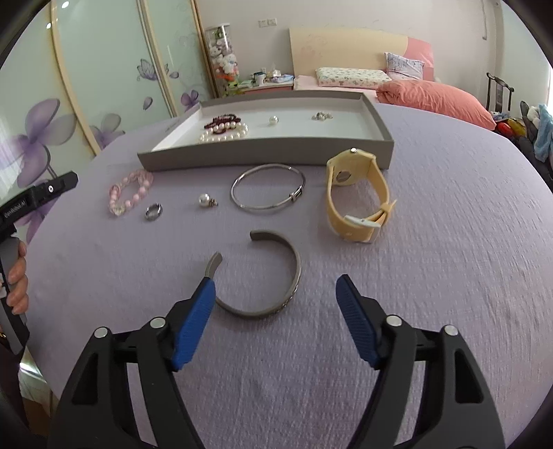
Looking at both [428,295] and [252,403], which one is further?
[428,295]

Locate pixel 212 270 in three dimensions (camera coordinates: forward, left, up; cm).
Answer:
(14.7, 4.6, -3.3)

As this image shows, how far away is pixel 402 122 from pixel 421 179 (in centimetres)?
16.6

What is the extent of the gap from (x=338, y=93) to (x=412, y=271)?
328 millimetres

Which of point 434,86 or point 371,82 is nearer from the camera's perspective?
point 434,86

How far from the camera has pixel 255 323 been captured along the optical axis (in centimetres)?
12.2

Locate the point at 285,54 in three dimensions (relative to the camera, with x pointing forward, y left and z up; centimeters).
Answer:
(160.5, -9.4, 167.3)

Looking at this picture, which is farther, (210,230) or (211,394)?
(210,230)

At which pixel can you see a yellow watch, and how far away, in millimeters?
[378,176], 160 millimeters

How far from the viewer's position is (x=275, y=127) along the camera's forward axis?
0.293 m

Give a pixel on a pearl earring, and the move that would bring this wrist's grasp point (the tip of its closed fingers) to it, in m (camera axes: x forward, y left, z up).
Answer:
[205,199], offset (0.063, 0.068, 0.060)

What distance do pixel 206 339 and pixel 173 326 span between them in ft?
0.195

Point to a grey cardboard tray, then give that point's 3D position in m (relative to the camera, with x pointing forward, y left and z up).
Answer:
(263, 155), at (0.218, 0.014, 0.072)

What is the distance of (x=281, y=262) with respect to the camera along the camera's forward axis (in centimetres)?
14.9

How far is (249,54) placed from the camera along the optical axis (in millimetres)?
1633

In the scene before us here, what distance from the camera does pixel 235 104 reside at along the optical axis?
14.40 inches

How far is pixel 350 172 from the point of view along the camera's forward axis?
178 mm

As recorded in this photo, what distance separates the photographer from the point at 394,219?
15.9 centimetres

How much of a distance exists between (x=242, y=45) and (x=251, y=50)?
10.9 centimetres

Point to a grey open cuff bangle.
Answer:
[296, 273]

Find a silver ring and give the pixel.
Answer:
(149, 213)

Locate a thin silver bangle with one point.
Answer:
[263,204]

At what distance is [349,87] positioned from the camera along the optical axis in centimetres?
140.6
